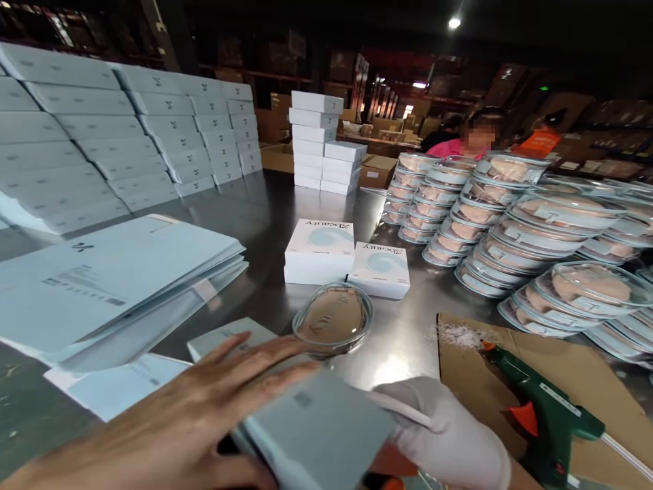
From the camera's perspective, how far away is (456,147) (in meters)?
1.138

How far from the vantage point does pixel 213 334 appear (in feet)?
0.853

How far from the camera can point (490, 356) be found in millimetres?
351

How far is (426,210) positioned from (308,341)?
1.799 ft

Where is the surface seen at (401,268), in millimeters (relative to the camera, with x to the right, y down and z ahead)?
(176, 74, 491)

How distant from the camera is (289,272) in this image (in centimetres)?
48.4

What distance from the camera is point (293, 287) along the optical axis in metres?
0.525

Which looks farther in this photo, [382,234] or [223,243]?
[382,234]

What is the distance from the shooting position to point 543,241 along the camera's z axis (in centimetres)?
37.5

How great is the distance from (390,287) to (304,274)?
19.0 cm

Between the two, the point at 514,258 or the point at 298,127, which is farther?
the point at 298,127

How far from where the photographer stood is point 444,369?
1.141 feet

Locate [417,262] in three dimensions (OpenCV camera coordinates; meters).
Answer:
(0.327, 0.081, 0.739)

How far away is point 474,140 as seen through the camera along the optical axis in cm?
108.8

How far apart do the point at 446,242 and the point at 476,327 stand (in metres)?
0.280

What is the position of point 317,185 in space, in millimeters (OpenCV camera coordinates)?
(-38, -394, 1097)

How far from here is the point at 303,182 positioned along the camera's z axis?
1121mm

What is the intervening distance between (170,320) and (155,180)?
681 millimetres

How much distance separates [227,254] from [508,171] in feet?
1.954

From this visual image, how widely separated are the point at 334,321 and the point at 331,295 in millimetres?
65
